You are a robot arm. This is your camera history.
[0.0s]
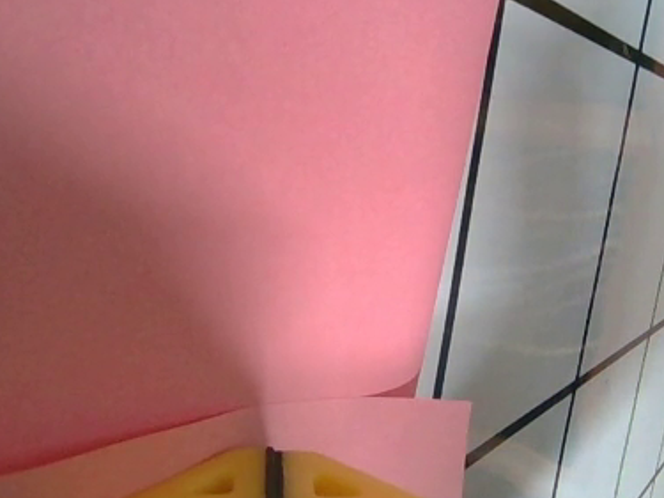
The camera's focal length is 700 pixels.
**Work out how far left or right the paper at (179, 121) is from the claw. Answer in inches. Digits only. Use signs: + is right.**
-0.4

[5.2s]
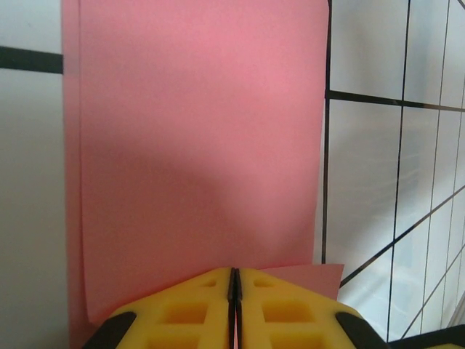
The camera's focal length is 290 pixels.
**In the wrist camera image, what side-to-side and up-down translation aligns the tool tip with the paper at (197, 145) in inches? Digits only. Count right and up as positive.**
[-0.4, 1.7]

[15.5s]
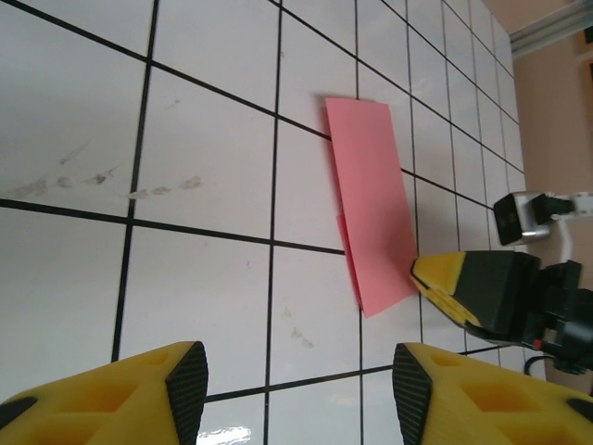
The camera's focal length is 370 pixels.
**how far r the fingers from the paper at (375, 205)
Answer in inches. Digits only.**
10.8

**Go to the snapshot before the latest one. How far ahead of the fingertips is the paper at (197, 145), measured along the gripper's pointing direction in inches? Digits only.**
0.4

